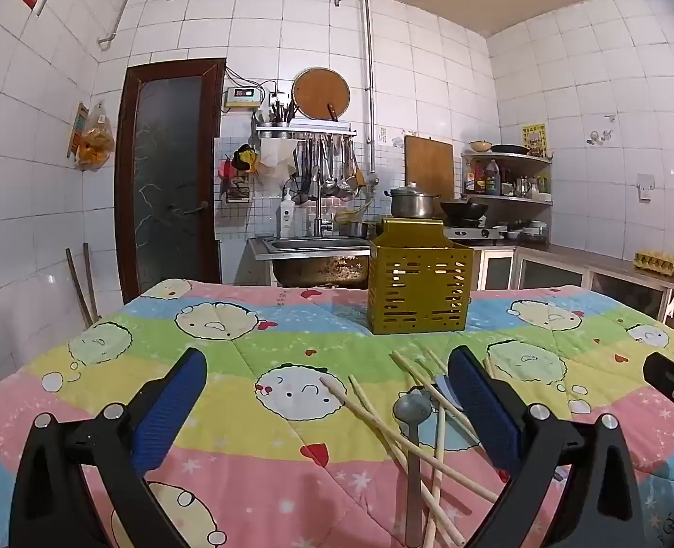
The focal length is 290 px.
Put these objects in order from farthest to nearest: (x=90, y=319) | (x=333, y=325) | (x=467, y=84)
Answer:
1. (x=467, y=84)
2. (x=90, y=319)
3. (x=333, y=325)

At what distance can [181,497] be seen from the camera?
134 millimetres

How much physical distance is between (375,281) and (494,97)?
2695mm

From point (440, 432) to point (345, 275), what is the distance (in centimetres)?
112.9

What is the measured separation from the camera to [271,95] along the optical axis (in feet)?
4.81

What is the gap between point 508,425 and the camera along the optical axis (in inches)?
2.42

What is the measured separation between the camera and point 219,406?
0.24 meters

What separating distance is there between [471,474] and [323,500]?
11.0 cm

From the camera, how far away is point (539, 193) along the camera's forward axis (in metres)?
1.74

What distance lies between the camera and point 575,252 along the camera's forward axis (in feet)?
4.73

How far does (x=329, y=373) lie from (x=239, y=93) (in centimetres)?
166.0

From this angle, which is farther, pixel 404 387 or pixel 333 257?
pixel 333 257

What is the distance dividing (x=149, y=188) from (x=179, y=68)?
2.526ft

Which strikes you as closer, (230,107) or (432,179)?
(230,107)

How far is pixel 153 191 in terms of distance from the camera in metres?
1.41

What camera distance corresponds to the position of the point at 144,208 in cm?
140.7

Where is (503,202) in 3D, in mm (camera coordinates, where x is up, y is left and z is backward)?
(580, -1383, -2111)

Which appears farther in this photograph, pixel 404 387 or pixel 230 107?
pixel 230 107

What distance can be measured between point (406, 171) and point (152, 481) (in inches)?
79.34

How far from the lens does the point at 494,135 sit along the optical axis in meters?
2.11

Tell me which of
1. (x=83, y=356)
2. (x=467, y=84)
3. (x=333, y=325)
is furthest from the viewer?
(x=467, y=84)

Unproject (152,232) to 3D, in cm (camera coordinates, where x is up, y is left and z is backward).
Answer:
(23.9, 107.2, -145.7)

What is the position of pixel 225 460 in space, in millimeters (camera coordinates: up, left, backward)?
(-144, 84, -180)
